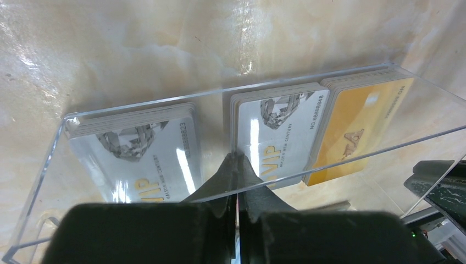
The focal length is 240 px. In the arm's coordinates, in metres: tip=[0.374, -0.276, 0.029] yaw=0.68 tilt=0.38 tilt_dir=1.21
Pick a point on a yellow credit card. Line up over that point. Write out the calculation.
Yellow credit card: at (366, 104)
Where the gripper would land: (231, 150)
Gap right in the image ≈ 0.080 m
Gap up in the image ≈ 0.033 m
Image right, in the arm's axes = (cos(yaw), sin(yaw)) = (cos(0.68), sin(0.68)) = (0.778, 0.629)
Image up, in the arm's axes = (-sin(yaw), cos(yaw)) = (-0.629, 0.778)
Move = gap right × image right + gap up × image up = 0.080 × (0.778, 0.629) + 0.033 × (-0.629, 0.778) = (0.041, 0.076) m
Target = tip + move = (0.374, -0.276) + (0.041, 0.076) = (0.415, -0.200) m
Length of the move = √(0.041² + 0.076²) = 0.086 m
Lined up before the move (within 0.02 m)? 0.086 ≥ 0.02, so no
